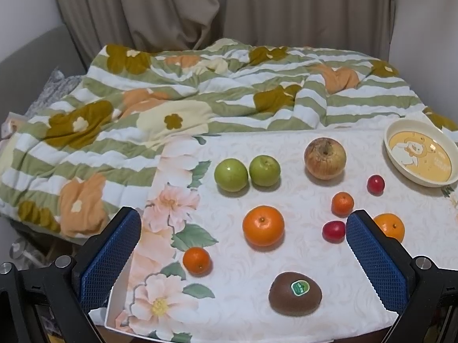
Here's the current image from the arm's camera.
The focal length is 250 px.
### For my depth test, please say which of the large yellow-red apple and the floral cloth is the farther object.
the large yellow-red apple

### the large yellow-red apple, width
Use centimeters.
7.2 cm

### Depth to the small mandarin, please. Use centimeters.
28.4 cm

